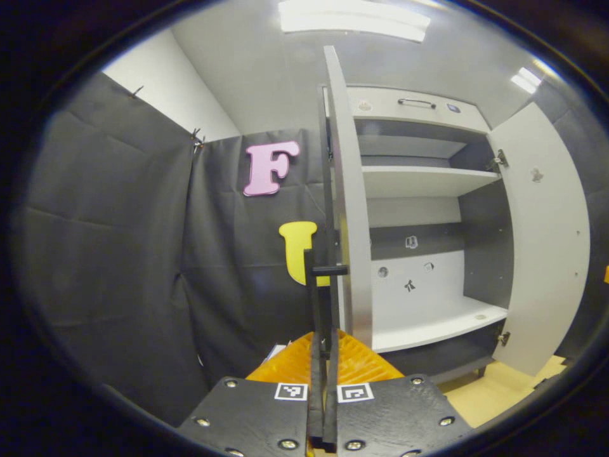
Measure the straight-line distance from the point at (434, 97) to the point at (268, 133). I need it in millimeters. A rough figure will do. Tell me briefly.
Straight-line distance, the point at (434, 97) to the point at (268, 133): 149 mm.

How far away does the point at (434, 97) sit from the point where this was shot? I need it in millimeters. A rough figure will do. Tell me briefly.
Measured from the camera, the point at (434, 97) is 68 mm away.

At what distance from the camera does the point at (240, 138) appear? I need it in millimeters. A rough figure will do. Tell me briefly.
The estimated depth of the point at (240, 138) from the camera is 173 mm.

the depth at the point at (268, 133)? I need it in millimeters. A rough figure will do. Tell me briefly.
The range from the camera to the point at (268, 133) is 174 mm.

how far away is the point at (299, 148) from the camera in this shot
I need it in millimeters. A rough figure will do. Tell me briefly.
From the lens, the point at (299, 148) is about 172 mm away.

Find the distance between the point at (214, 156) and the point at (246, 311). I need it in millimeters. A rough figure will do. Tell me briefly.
Measured in 3D, the distance from the point at (214, 156) to the point at (246, 311) is 165 mm.

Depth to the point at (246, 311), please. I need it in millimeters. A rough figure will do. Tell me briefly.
From where the picture was taken, the point at (246, 311) is about 163 mm away.

